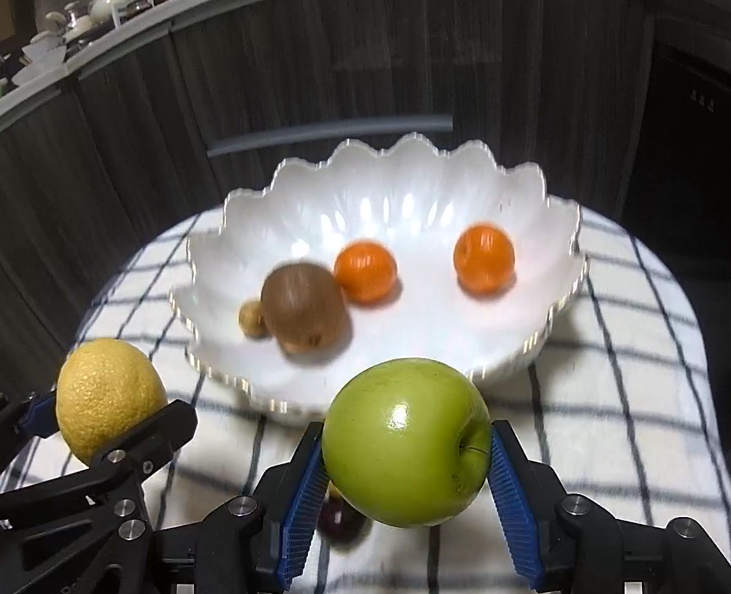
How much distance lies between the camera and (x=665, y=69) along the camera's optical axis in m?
0.46

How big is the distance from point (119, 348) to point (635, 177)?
35.79 inches

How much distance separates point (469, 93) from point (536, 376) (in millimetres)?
665

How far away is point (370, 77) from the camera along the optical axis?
710 millimetres

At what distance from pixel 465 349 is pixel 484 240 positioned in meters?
0.08

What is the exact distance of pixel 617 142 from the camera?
67.6 cm

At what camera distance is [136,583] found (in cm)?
4.7

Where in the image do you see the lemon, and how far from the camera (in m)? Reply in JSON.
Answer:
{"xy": [104, 399], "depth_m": 0.122}

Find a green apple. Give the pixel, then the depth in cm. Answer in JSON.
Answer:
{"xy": [407, 442], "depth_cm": 8.5}

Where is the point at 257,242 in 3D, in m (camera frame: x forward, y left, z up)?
(0.334, 0.095, 0.048)

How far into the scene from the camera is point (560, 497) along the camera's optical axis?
0.07m

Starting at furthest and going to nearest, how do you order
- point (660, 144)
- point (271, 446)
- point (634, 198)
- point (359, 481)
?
point (634, 198), point (660, 144), point (271, 446), point (359, 481)

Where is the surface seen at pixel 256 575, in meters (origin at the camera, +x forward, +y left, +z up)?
(0.057, 0.022, -0.050)

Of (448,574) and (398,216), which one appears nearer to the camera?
(448,574)

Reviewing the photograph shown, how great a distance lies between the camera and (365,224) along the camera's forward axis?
364 mm

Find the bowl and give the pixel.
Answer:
(534, 310)

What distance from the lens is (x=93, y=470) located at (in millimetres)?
95

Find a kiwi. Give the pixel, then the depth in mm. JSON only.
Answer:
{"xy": [305, 303], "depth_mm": 243}

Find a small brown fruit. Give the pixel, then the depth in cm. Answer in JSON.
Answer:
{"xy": [252, 318], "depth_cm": 26.6}

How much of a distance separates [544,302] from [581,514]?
0.18 metres

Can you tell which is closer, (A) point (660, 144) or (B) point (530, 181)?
(B) point (530, 181)

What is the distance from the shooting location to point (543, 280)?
0.24m
